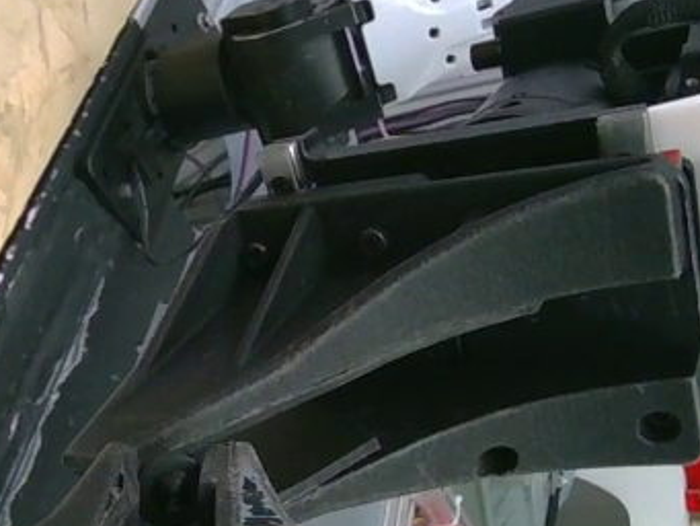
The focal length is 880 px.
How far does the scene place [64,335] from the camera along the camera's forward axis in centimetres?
45.8

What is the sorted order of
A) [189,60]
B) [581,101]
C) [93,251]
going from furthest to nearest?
[189,60] → [93,251] → [581,101]

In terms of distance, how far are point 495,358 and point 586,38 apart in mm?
145

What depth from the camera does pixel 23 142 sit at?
1.492 feet

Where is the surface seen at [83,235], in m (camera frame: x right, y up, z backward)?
(-0.152, 0.016, -0.486)

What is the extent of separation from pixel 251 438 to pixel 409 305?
4.5 centimetres

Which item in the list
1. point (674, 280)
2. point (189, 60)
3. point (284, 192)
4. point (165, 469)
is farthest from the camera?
point (189, 60)

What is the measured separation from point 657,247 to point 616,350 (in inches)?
1.08

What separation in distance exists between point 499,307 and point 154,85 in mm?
413

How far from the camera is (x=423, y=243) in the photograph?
0.632 feet

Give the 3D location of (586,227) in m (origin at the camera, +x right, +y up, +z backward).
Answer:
(0.043, 0.006, -0.171)

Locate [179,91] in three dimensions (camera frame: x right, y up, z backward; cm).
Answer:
(-10.5, 10.4, -53.5)

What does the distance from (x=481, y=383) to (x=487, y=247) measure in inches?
1.34

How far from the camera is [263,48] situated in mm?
491

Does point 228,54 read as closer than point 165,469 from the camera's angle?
No

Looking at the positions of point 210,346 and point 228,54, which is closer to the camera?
point 210,346

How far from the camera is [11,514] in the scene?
1.321 ft

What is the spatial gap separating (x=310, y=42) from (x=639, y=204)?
1.131 ft

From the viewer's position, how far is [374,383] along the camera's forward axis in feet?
0.634

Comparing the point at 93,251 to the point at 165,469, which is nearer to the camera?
the point at 165,469

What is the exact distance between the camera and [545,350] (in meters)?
0.194

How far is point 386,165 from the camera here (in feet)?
0.682

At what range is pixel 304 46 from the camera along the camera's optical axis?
1.601 ft
